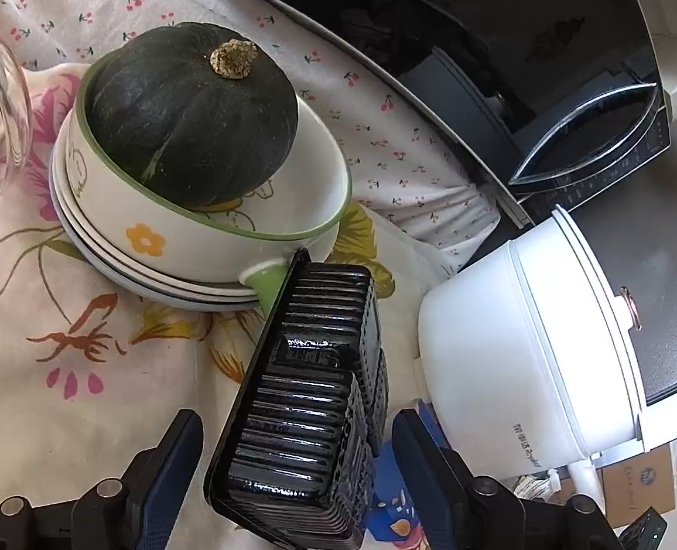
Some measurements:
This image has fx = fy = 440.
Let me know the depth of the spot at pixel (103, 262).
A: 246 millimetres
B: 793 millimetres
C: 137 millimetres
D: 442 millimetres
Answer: C
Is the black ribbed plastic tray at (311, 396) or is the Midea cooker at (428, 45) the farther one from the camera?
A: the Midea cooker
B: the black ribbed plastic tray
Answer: A
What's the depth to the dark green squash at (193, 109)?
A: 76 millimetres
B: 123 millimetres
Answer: B
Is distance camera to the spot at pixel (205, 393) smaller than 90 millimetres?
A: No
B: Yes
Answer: A
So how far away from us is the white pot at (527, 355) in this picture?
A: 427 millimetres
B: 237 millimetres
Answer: B
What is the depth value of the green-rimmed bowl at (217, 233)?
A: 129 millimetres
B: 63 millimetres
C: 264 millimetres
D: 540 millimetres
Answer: A
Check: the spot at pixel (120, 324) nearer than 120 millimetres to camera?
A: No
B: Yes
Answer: A
